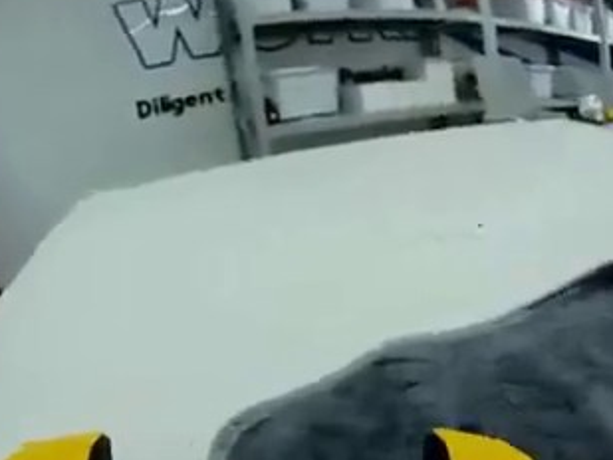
### Compute the depth difference, the spot at (282, 149) minus the white tabletop at (276, 256). Reply in plain English.
With the white tabletop at (276, 256) set to zero depth, the spot at (282, 149) sits at 217.4 centimeters.

### How do the spot at (282, 96) and the spot at (189, 282) compare, which is closer to the camera? Reply in plain English.
Of the two, the spot at (282, 96) and the spot at (189, 282), the one nearest the camera is the spot at (189, 282).

### depth from camera for the spot at (112, 294)
Reply in plain English.
The depth of the spot at (112, 294) is 33.9 centimeters.

### The spot at (500, 359) is how far from the camera? Reply in plain English.
Seen from the camera, the spot at (500, 359) lies at a depth of 19.2 centimeters.

### Please tell me the depth of the spot at (304, 167) as seen from the camera. Reply in plain English.
The distance from the camera to the spot at (304, 167) is 74.5 centimeters.

### depth from camera for the spot at (451, 86)
Reply in plain English.
The distance from the camera to the spot at (451, 86) comes out to 249.6 centimeters.

